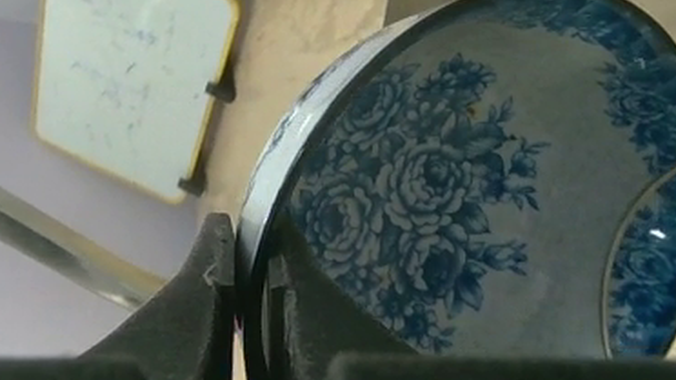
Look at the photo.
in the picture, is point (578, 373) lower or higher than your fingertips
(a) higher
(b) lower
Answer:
b
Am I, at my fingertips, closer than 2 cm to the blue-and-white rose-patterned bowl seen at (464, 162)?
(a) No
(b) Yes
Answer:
a
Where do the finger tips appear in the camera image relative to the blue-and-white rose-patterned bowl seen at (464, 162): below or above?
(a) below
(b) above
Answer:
a
